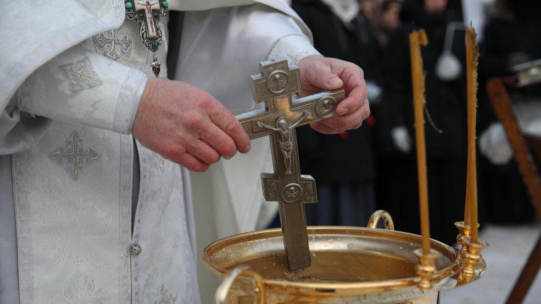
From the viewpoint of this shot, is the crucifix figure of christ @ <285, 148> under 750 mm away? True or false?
False.
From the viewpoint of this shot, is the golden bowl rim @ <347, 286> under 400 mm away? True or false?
False.
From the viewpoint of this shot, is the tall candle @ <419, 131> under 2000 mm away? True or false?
True.
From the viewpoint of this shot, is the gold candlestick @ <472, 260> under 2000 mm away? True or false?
True.
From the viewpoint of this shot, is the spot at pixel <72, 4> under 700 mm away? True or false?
False.
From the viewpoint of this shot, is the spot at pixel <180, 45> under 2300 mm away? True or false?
True.
